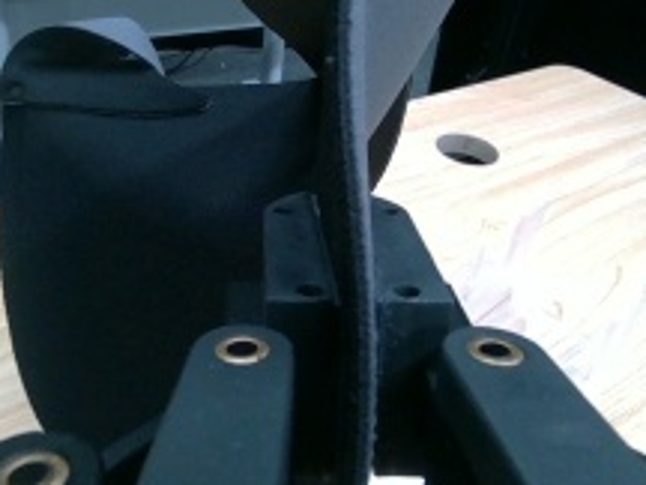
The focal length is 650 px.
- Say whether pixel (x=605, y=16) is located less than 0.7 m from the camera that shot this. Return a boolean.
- False
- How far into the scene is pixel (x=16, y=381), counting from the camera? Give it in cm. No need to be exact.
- 29 cm.
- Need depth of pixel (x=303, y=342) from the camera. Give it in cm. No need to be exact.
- 8 cm.
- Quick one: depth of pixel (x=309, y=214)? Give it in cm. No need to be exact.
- 11 cm.
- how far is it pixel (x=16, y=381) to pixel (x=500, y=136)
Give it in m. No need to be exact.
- 0.41 m.
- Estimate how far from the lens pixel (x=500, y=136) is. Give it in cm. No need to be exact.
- 55 cm.
